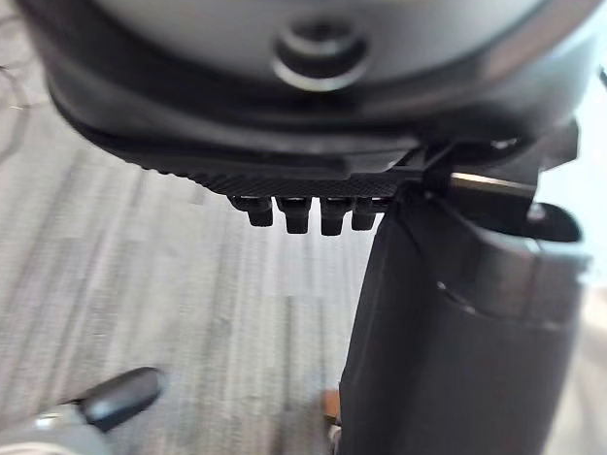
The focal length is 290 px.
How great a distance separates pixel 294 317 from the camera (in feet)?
2.058

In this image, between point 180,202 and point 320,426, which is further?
point 180,202

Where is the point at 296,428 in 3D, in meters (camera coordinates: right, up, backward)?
(-0.013, -0.384, -0.537)

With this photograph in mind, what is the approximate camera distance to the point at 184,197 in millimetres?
687

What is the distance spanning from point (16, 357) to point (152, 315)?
0.211 m

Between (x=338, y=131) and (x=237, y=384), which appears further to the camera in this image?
(x=237, y=384)

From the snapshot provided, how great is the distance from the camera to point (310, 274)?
2.236ft

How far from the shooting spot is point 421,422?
5.1 cm

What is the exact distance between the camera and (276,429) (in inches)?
20.82

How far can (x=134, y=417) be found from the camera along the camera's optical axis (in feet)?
1.612

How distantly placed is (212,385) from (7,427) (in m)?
0.309

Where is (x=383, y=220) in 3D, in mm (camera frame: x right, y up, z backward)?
(19, 2, -69)

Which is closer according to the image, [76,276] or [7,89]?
[76,276]

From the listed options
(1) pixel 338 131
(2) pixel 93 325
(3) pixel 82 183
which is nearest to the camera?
(1) pixel 338 131

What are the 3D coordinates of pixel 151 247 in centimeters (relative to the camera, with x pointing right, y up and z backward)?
(-31.7, -4.4, -61.9)

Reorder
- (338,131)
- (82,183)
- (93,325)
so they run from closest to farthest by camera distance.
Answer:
(338,131) → (93,325) → (82,183)

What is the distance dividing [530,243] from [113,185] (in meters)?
0.768

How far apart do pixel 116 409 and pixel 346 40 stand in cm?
60.5

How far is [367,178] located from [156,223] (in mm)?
660

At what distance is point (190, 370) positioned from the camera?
0.539 m

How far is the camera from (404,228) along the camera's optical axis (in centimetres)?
6.0

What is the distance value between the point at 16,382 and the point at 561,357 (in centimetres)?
70.5

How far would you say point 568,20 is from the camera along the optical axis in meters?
0.039
